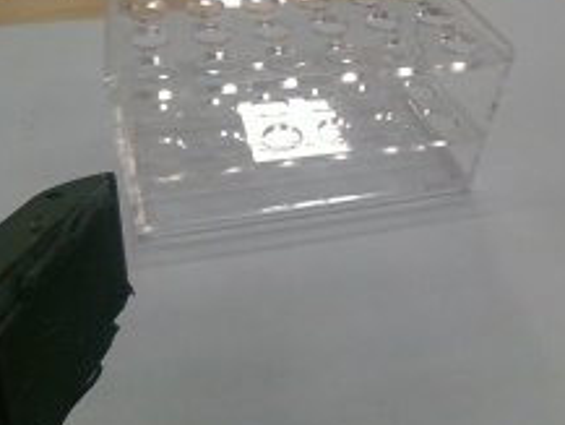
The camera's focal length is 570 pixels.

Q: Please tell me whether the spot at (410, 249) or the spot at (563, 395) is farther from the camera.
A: The spot at (410, 249) is further.
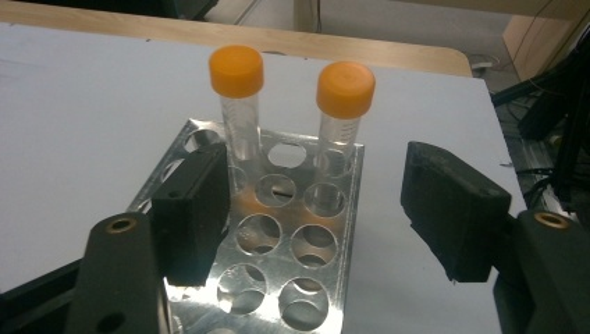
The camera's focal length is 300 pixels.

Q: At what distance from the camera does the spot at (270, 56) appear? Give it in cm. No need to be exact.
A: 35 cm or so.
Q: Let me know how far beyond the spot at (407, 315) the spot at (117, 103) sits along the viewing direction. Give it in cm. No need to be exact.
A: The spot at (117, 103) is 12 cm farther back.
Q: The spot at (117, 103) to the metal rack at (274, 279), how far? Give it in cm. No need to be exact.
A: Close to 27 cm.
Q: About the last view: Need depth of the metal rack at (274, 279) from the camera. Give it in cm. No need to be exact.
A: The metal rack at (274, 279) sits about 11 cm away.
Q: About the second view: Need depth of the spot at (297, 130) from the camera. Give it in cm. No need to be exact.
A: 27 cm.
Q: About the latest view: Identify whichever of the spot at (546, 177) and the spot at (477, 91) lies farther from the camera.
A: The spot at (546, 177) is further away.
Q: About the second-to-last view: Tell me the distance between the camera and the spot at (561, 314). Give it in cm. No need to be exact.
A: Looks like 21 cm.
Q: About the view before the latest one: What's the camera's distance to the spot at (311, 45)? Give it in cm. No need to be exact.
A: Estimated at 22 cm.
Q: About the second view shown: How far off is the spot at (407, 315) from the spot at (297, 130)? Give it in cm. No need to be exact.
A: My estimate is 17 cm.
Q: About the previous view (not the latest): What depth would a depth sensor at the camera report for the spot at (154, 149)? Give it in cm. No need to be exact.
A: The spot at (154, 149) sits about 22 cm away.
